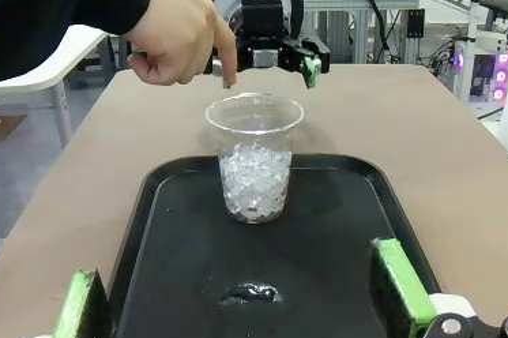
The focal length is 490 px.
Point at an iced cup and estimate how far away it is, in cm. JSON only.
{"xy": [267, 154], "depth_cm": 42.9}
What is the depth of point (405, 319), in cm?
10.6
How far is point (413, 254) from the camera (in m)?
0.399
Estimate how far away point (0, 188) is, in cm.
227.2
